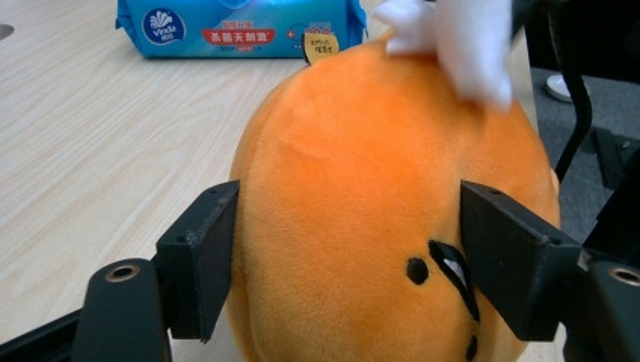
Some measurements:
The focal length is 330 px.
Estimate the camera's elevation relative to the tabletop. 15.6 cm.
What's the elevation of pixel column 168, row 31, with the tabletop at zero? 2.9 cm.
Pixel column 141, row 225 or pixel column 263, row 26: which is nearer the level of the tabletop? Pixel column 141, row 225.
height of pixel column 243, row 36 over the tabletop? 2.5 cm.
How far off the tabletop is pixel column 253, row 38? 2.2 cm.
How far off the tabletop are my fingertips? 6.5 cm.
